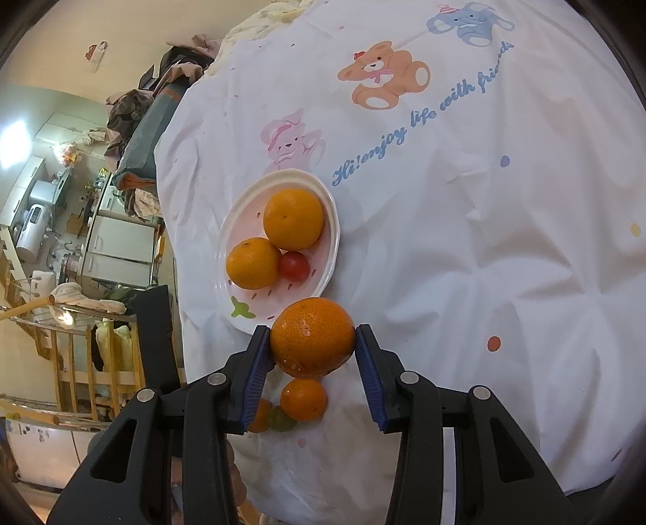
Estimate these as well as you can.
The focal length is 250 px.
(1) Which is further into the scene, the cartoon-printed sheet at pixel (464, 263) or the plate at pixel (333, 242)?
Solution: plate
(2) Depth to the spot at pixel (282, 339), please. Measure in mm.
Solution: 111
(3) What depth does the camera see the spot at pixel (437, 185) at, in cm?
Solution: 17.8
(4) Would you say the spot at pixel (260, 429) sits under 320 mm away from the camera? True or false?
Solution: true
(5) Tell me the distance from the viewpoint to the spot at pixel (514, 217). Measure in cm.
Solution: 13.2
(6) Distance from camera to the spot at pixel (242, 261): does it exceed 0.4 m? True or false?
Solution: false
